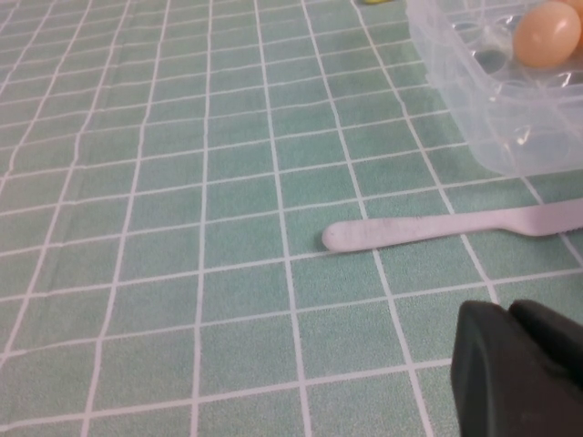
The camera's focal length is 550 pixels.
**Can you tell if the surface at (145, 269) is closer to the camera than the surface at (27, 76)? Reply YES or NO.**
YES.

**Can you tell if the surface at (488, 175) is closer to the camera than the surface at (18, 127)? Reply YES or NO.**
YES.

**Can you tell if the surface at (155, 395) is closer to the camera than the surface at (249, 267)? Reply YES or NO.**
YES.

**how far the surface at (249, 267) from the surface at (18, 127)
Report lengths in millimetres.**
About 279 millimeters.

**In this image, is the surface at (473, 259) over 400 millimeters away from the camera? Reply YES or NO.**
NO.

**how far away is the surface at (145, 269) from the surface at (155, 395)
Report lengths in millimetres.**
About 87 millimeters.

**what's the real distance the surface at (473, 259) to the surface at (488, 175)
Report lengths in millimetres.**
About 72 millimeters.

